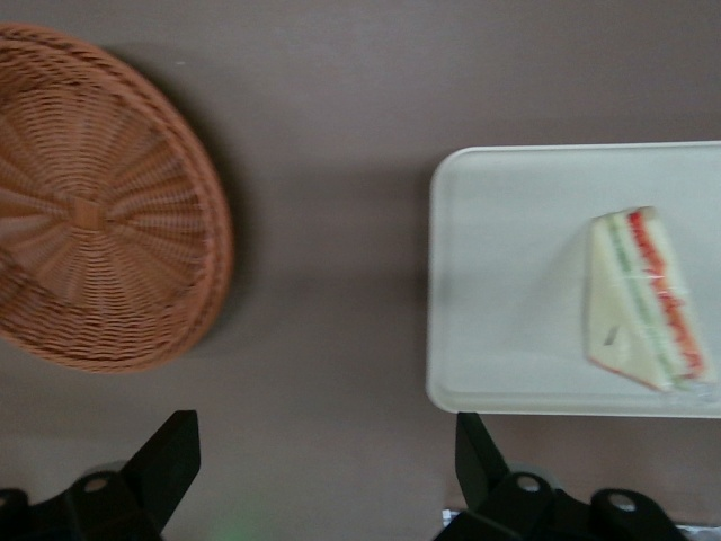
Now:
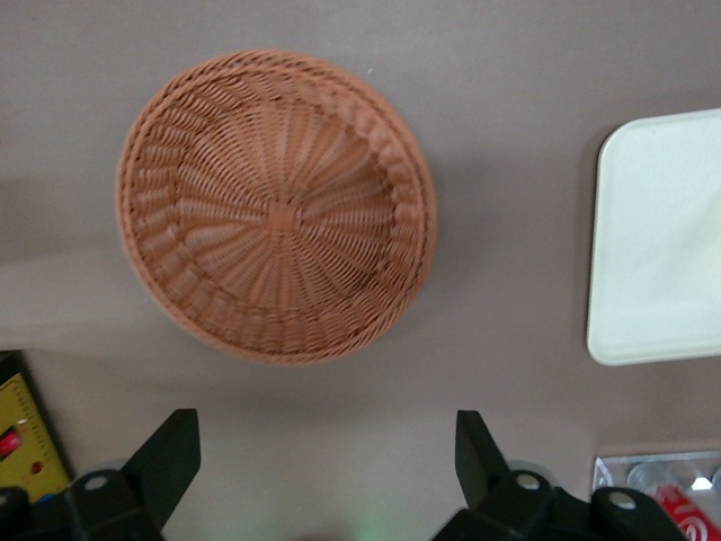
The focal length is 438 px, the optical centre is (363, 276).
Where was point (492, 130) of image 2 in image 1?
[316, 141]
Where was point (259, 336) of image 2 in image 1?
[67, 338]
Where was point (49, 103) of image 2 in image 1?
out of view
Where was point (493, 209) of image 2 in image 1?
[322, 228]
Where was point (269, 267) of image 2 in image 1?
[82, 265]
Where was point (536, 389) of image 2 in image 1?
[378, 427]
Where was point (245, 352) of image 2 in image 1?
[42, 353]
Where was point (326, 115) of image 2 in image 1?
[128, 108]
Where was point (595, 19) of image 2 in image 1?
[424, 29]
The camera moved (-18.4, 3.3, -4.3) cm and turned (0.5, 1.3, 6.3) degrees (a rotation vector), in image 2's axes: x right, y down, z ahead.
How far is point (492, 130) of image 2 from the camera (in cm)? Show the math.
Same point in image 1: (316, 141)
Lens distortion: small
Corrected for the turn = (316, 141) rotated by (-0.5, -1.3, -6.3) degrees = (292, 151)
Shift in x = 292 - 492 = -200 px
Pixels from centre = 292 - 363 = -71 px
Depth = (focal length · move right - pixels from centre · move ahead) / shift = (438 · (-18.4) - (-71) · (-4.3)) / (-200) = (-8059.2 - 305.3) / (-200) = -8364.5 / (-200) = 41.8 cm
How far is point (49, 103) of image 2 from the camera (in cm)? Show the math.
Same point in image 1: out of view, so can't triangulate
Depth by eye ≈ 41.5 cm
